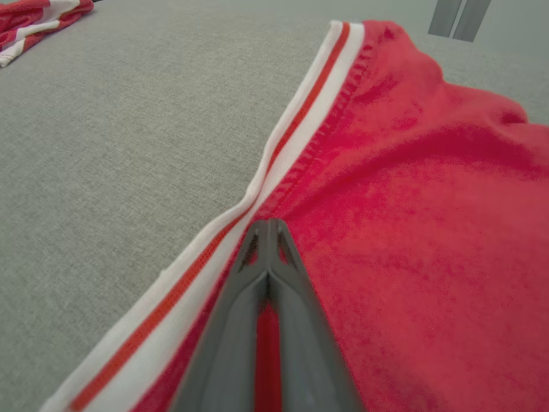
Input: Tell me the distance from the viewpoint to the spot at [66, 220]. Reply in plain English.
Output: From where the picture was taken, the spot at [66, 220] is about 0.147 meters away.
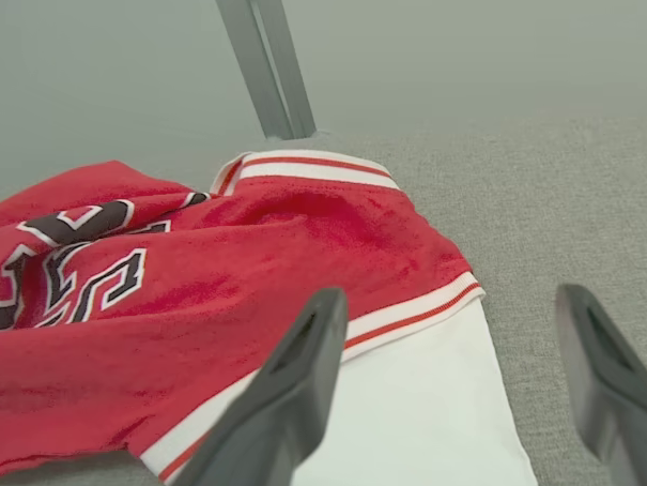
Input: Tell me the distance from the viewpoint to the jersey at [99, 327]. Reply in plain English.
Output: From where the picture was taken, the jersey at [99, 327] is about 0.231 meters away.
